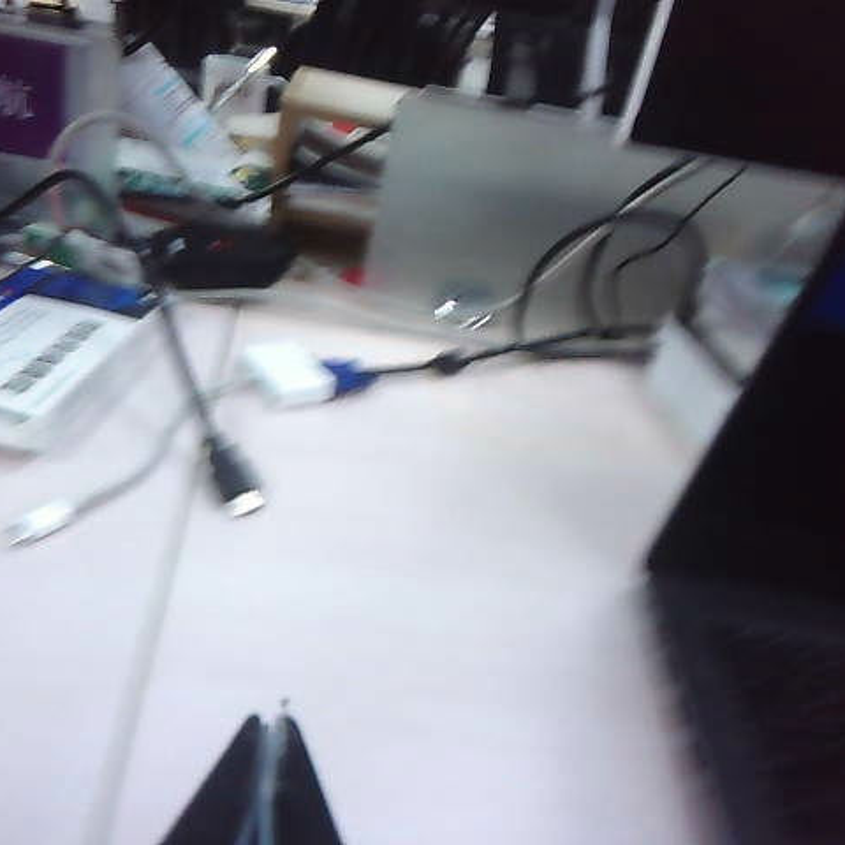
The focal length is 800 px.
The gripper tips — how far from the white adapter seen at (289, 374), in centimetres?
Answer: 40.8
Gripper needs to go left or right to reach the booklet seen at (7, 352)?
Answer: left
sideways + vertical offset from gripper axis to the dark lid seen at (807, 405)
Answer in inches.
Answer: 7.9 right, 3.0 down
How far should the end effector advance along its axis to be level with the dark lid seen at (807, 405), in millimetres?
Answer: 236
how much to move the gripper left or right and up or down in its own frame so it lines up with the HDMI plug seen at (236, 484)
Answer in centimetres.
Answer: 4.8 left, 13.7 down
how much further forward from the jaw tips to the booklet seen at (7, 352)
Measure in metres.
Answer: 0.338
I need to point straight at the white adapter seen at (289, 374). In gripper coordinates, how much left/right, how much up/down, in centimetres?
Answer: 3.1 left, 13.3 down
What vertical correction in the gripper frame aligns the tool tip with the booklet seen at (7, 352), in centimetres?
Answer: 10.0 down
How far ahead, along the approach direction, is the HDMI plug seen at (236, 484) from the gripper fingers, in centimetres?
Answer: 26.4
